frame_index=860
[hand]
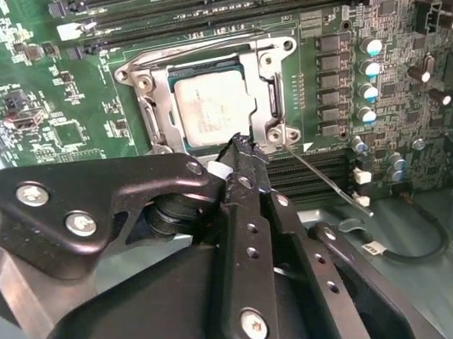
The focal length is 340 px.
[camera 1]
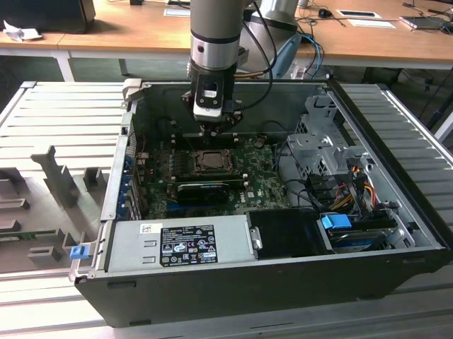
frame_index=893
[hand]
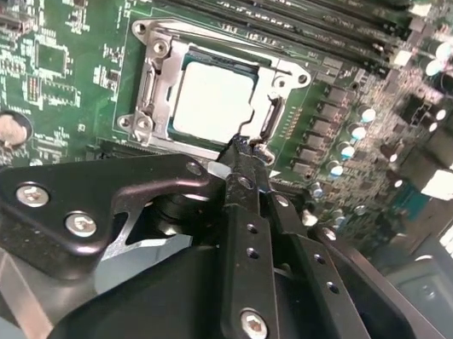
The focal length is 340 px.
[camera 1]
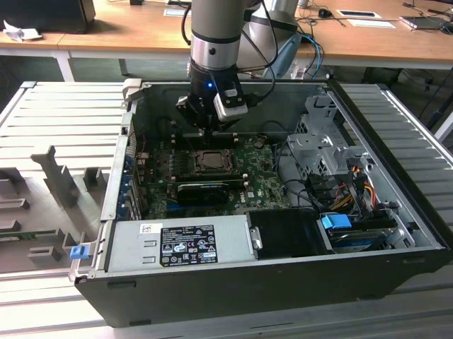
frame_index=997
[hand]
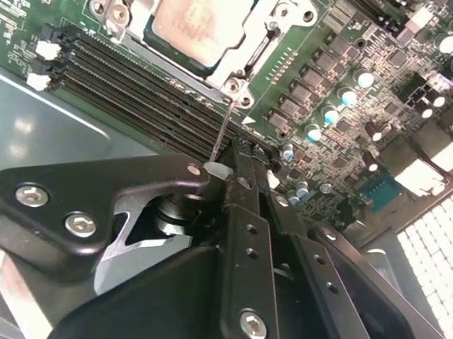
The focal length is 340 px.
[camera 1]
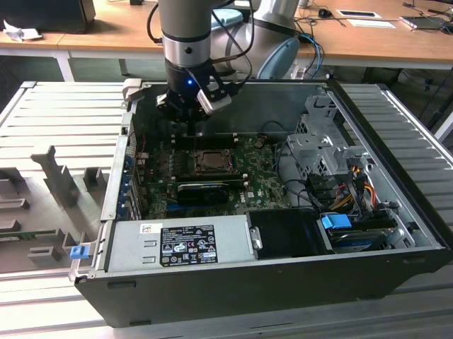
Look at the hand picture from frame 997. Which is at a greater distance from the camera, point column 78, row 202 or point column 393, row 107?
point column 393, row 107
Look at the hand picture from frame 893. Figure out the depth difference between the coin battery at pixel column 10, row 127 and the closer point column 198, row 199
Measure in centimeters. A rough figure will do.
9 cm
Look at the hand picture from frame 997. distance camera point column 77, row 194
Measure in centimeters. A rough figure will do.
8 cm
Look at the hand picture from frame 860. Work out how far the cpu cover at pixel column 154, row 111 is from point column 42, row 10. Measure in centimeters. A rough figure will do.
8 cm
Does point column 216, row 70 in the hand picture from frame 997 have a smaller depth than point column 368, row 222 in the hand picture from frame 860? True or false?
true
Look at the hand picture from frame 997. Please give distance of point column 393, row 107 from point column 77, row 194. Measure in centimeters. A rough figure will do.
18 cm
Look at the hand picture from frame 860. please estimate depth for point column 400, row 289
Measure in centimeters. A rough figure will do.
19 cm
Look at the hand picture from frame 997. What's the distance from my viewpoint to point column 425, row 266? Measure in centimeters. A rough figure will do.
18 cm
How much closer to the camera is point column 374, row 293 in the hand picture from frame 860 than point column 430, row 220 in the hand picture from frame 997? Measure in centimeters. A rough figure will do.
9 cm
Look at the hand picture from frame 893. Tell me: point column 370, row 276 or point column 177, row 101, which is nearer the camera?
point column 370, row 276
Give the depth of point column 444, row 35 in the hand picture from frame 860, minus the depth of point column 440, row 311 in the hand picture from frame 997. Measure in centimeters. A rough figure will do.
3 cm
